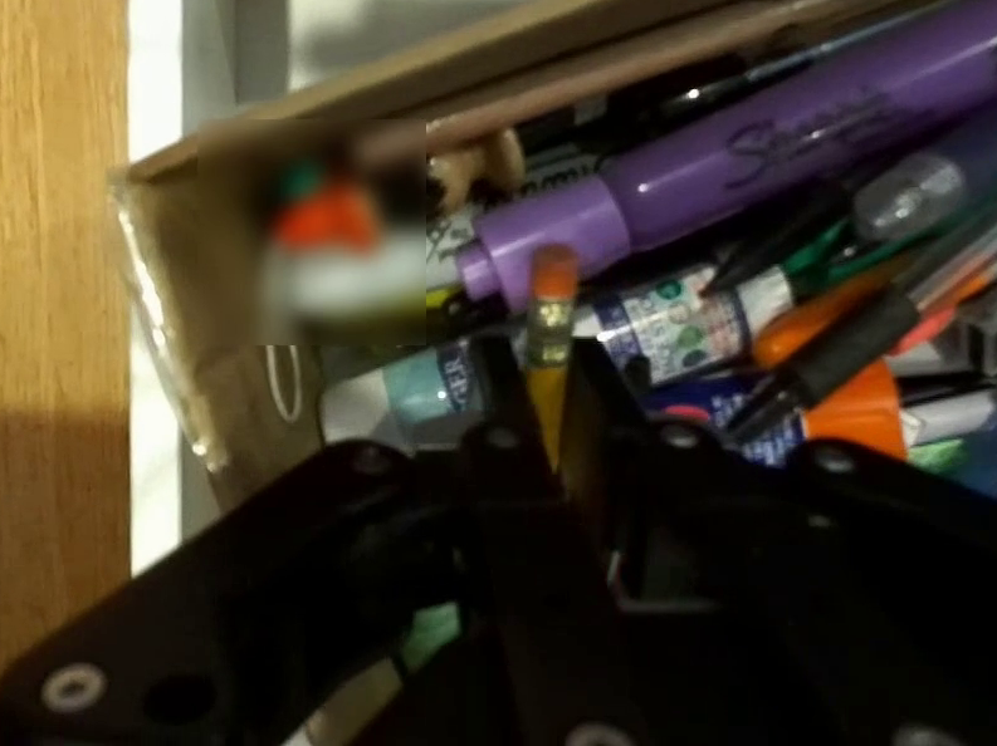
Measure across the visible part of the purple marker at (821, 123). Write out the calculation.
True size ≈ 1.7 cm
Endpoints: (799, 73), (841, 168)
Size in the image = sqrt((841 - 799)^2 + (168 - 73)^2) = 104 px
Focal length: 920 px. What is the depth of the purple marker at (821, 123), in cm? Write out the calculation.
Depth = focal length * true size / size in the image = 920 * 1.7 / 104 = 15.0 cm
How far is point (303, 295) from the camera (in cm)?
17.3
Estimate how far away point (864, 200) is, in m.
0.14
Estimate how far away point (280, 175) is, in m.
0.16
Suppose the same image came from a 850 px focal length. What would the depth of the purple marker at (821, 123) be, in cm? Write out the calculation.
Depth = focal length * true size / size in the image = 850 * 1.7 / 104 = 13.9 cm
